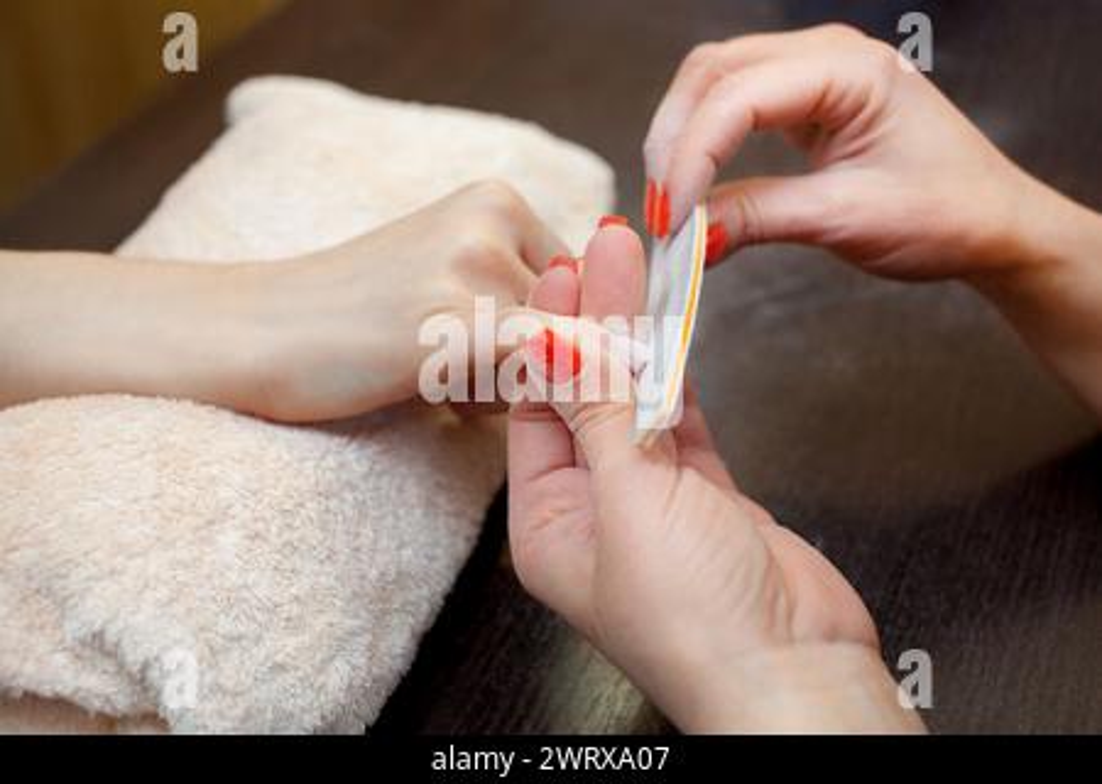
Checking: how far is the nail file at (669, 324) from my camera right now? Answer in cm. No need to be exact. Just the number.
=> 61
